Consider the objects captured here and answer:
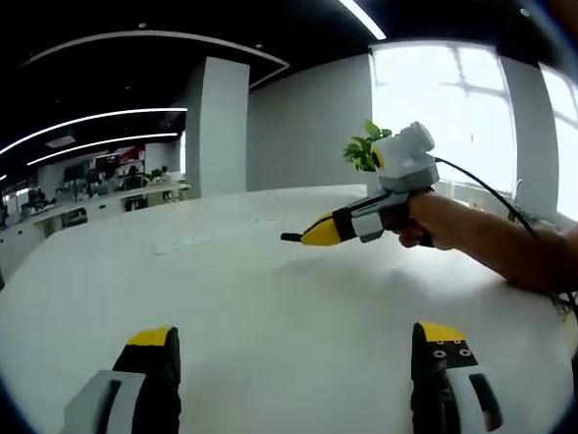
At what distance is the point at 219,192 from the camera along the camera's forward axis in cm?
263.7

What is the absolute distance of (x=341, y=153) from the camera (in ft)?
8.261

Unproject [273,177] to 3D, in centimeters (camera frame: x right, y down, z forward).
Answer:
(-26.4, -67.2, 345.9)

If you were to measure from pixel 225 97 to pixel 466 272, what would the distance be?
2.952 m

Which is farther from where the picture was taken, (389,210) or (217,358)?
(389,210)

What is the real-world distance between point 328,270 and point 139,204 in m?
4.484

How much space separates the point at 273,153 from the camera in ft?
11.038

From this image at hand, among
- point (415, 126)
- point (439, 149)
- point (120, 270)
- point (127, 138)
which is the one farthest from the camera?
point (127, 138)

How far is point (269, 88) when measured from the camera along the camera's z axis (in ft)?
10.320

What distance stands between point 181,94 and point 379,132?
14.048ft

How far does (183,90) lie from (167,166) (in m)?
2.290

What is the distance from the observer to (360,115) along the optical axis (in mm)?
2229

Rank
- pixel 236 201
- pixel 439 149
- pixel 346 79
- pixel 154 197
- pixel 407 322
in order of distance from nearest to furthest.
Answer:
1. pixel 407 322
2. pixel 236 201
3. pixel 439 149
4. pixel 346 79
5. pixel 154 197

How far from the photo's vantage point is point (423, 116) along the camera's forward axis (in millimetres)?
1763

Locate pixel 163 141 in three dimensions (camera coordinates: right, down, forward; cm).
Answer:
(-345.9, -213.4, 470.9)

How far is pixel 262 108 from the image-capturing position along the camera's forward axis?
3354 millimetres

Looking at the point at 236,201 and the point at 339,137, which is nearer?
the point at 236,201

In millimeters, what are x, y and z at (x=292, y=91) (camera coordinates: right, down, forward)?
(58, -1971, 2833)

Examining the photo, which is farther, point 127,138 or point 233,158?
point 127,138

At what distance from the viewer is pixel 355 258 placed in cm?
29.1

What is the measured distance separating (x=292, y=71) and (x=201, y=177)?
2194 mm

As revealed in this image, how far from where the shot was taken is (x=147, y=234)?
1.284ft

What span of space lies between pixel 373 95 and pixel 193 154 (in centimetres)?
238.8
